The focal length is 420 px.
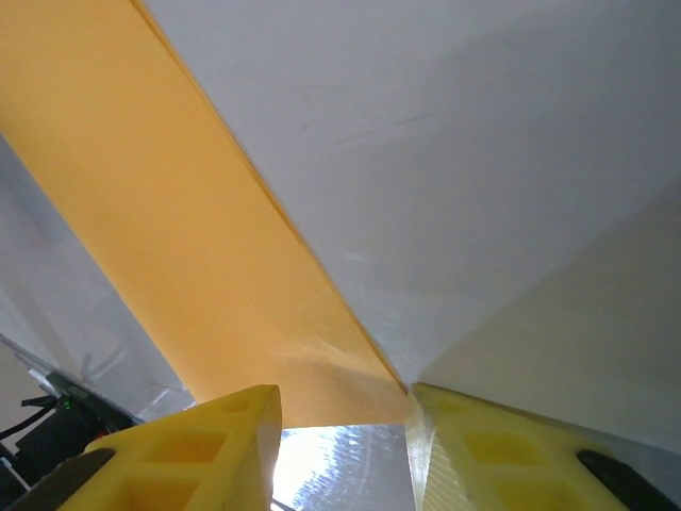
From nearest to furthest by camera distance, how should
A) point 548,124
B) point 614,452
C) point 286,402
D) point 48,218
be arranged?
1. point 548,124
2. point 614,452
3. point 286,402
4. point 48,218

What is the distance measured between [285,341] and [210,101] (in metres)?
0.063

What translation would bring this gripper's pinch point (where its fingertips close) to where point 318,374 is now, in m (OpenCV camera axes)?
(-0.007, -0.002, 0.017)

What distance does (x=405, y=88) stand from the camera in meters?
0.054

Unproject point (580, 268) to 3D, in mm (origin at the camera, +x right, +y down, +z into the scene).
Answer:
(31, 2, 54)

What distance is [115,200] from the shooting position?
12.3 centimetres

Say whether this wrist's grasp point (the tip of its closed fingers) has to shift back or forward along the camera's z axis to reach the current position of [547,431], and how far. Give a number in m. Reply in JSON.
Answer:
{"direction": "back", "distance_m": 0.024}

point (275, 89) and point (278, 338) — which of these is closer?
point (275, 89)

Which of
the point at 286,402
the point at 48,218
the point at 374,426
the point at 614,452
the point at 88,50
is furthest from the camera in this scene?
the point at 48,218

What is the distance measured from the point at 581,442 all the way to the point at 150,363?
0.194 m

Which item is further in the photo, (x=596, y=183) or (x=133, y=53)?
(x=133, y=53)

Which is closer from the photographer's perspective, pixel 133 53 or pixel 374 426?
pixel 133 53

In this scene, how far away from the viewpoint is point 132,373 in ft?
0.799

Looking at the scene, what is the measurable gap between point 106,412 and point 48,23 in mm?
383

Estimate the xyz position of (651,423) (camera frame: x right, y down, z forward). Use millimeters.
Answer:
(46, 25, 61)

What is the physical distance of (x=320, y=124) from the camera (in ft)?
0.212

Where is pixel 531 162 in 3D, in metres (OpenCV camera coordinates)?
(0.023, -0.011, 0.050)

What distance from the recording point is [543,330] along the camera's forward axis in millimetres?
63

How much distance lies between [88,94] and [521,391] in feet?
0.372

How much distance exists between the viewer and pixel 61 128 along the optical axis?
0.385 feet

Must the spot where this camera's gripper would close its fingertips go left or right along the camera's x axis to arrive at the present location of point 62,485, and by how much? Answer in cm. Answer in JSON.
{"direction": "left", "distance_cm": 3.9}

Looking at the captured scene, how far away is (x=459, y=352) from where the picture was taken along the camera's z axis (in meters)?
0.076

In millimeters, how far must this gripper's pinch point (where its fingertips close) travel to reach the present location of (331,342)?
14

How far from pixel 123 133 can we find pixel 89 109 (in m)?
0.012

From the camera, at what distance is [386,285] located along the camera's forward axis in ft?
0.251

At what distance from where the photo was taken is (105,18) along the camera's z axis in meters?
0.079

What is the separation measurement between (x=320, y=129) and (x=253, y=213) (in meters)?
0.029
